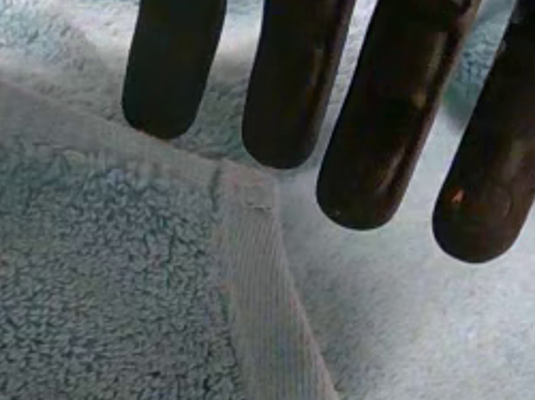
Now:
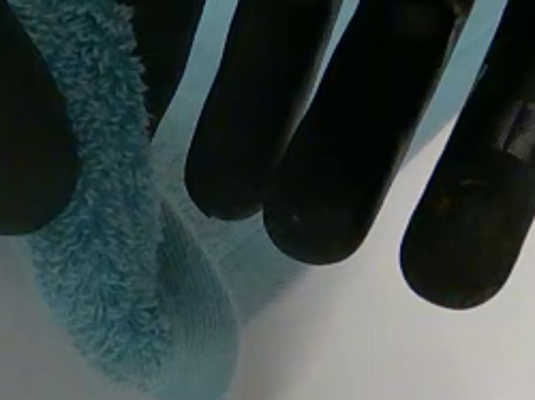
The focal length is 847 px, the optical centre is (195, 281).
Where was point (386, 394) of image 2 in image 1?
out of view
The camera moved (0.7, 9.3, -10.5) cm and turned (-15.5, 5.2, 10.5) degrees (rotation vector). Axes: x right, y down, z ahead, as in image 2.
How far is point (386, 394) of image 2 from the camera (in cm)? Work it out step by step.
Match in image 1: out of view, so can't triangulate
Depth by eye ≈ 25.3 cm
